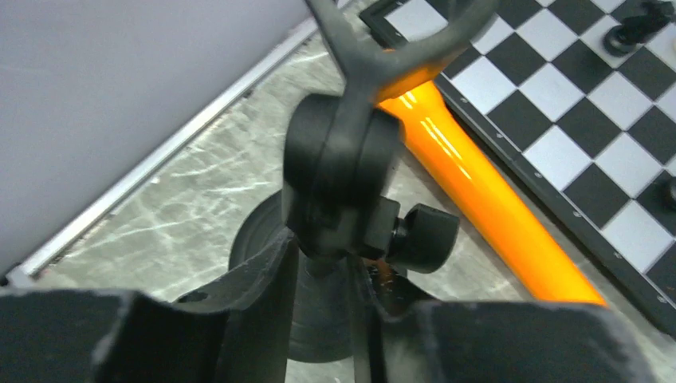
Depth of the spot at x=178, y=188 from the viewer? 24.6 centimeters
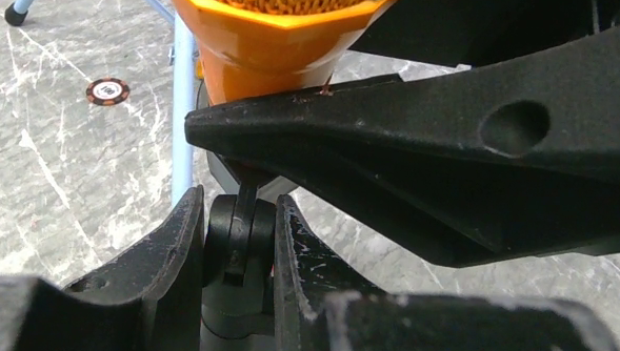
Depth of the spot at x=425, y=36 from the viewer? 12.7 centimeters
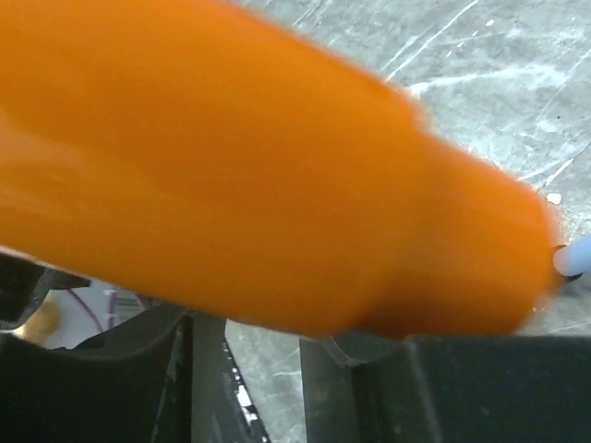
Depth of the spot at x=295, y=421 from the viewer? 29.7 centimeters
